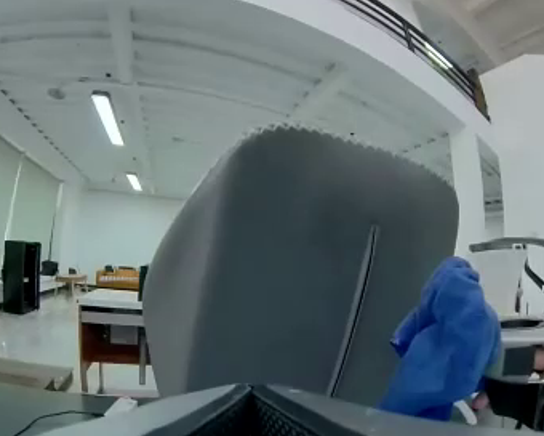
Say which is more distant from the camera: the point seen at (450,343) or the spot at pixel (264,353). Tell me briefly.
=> That would be the spot at pixel (264,353).
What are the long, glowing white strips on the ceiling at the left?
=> They are ceiling lights.
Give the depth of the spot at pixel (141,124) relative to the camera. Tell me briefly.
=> 3.16 metres or so.
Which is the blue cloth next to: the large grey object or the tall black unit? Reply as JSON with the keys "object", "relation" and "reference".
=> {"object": "blue cloth", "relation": "next to", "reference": "large grey object"}
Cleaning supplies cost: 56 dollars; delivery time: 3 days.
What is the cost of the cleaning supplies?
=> 56 dollars
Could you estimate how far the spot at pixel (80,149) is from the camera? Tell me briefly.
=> Roughly 3.85 metres from the viewpoint.
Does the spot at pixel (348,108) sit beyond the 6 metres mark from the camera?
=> no
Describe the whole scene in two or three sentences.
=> A large grey object with rounded sides and a slit down its face fills the middle of the view, with a bunched blue cloth near its right side. Behind it is a bright, white-walled room with desks, a tall black unit on the left and long lights on the ceiling. A railing runs along an upper level at the top right.
